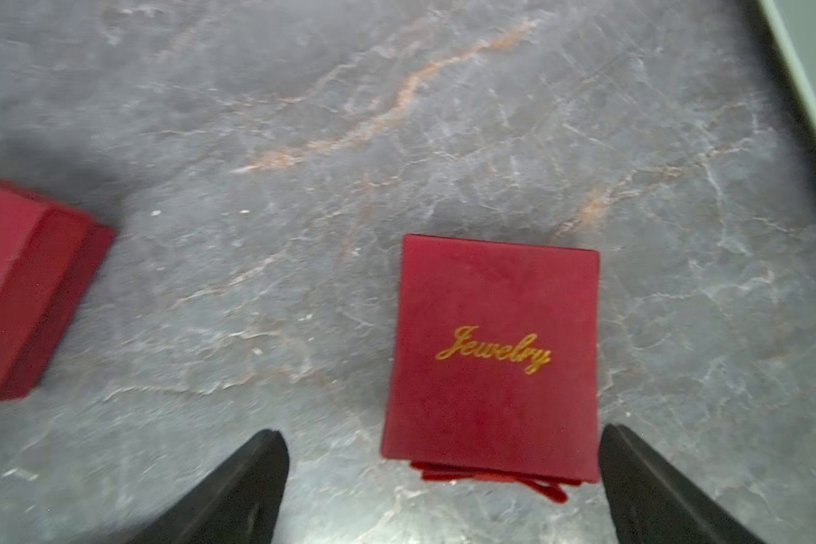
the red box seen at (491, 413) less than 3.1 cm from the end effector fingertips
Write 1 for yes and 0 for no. 0
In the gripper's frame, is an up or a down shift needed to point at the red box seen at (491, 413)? down
